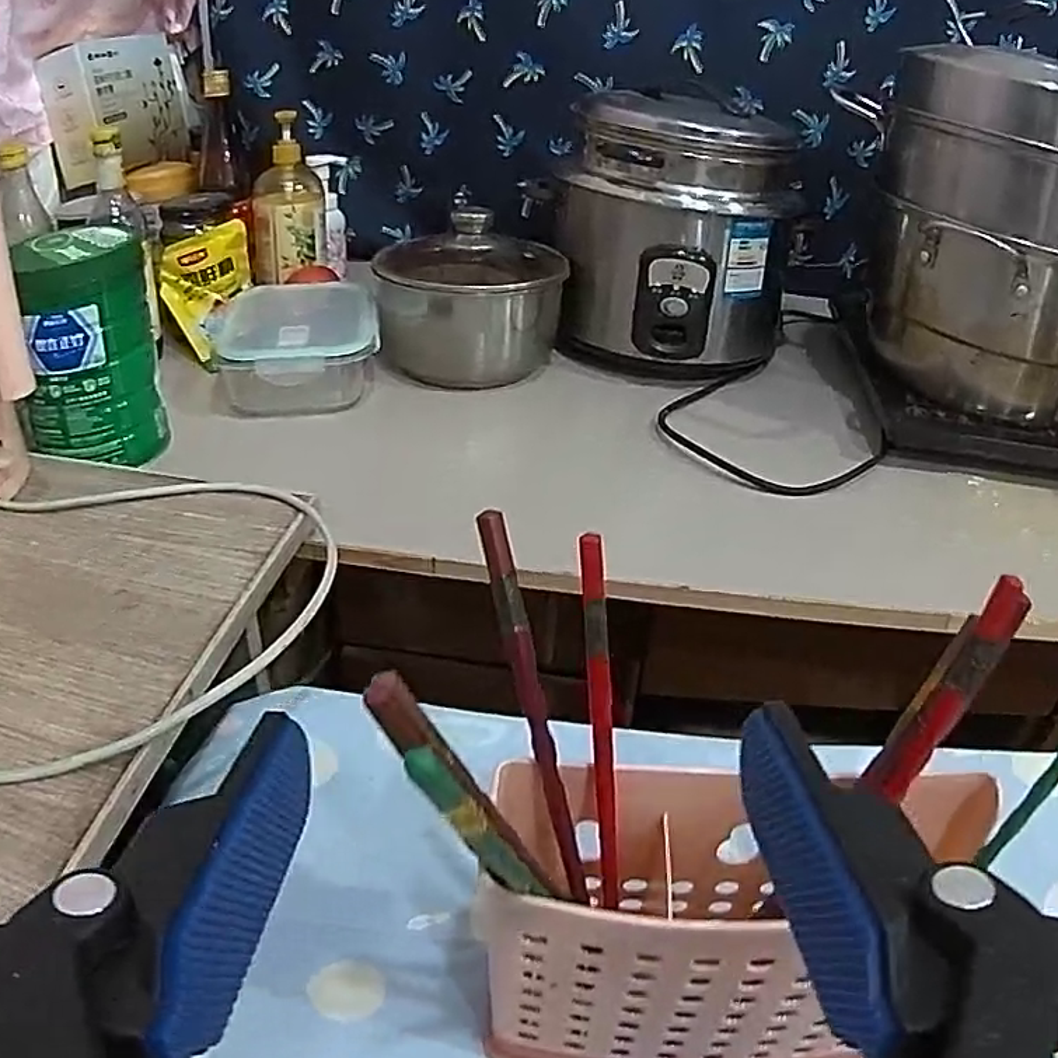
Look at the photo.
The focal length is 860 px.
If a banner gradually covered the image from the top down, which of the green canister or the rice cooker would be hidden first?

the rice cooker

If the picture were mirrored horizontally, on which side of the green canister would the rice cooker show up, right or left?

left

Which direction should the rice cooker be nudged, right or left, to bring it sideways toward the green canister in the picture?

left

